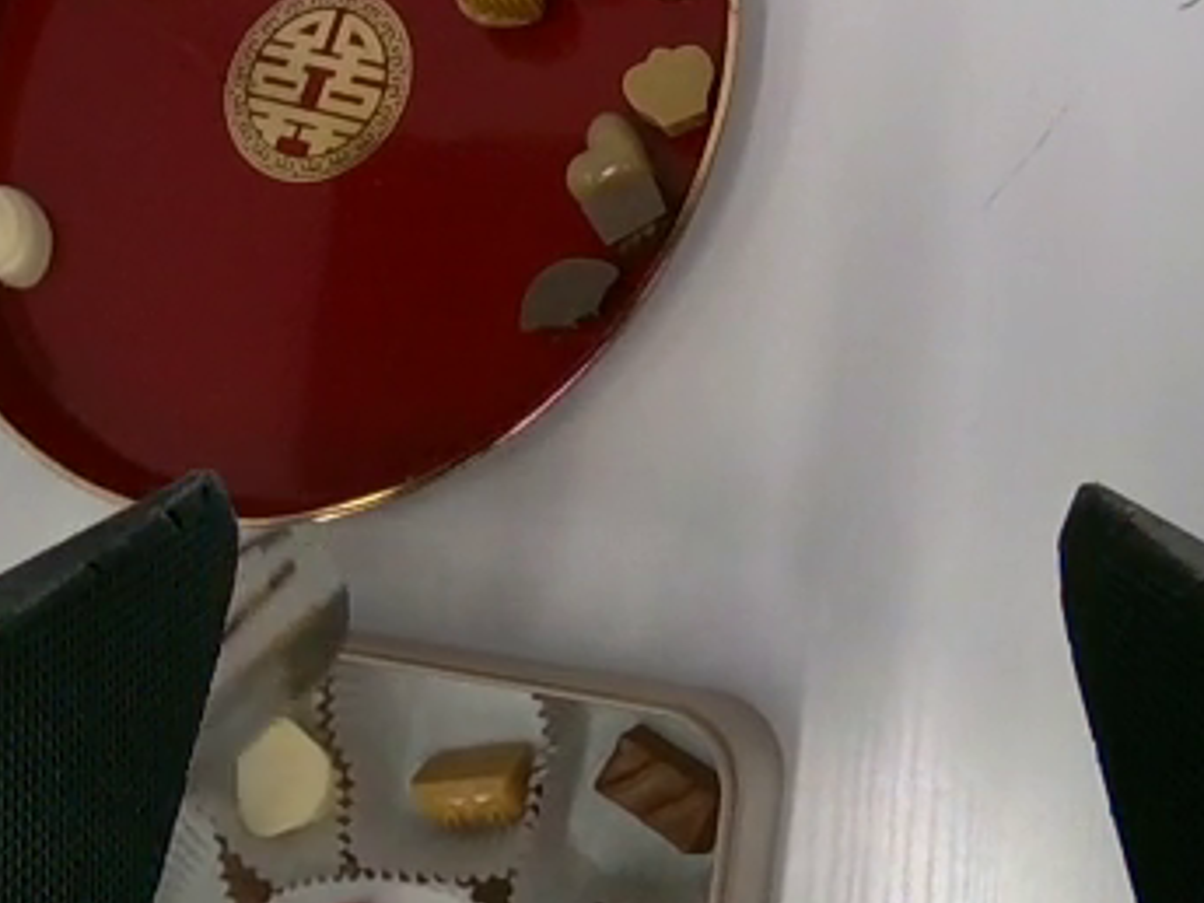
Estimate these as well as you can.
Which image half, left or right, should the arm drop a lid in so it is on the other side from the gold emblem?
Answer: right
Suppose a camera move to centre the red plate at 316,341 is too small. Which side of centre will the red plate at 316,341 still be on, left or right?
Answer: left
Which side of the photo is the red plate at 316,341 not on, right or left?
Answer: right
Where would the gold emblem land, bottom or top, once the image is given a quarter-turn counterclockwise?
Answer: bottom
